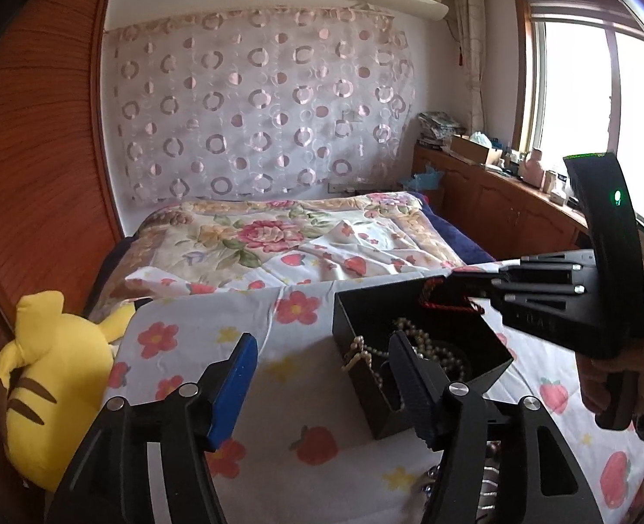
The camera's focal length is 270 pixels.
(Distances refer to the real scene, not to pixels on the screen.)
pixel (x=540, y=250)–pixel (x=362, y=136) distance ... 149.9 cm
Euclidean pixel (x=453, y=163)–pixel (x=178, y=230) ... 177.9 cm
closest between pixel (x=453, y=163) and pixel (x=144, y=253) ... pixel (x=144, y=253)
pixel (x=353, y=480) distance from lens ... 14.9 cm
which nearer pixel (x=431, y=368) or pixel (x=540, y=250) ... pixel (x=431, y=368)
shallower of pixel (x=362, y=136) and pixel (x=178, y=230) ... pixel (x=178, y=230)
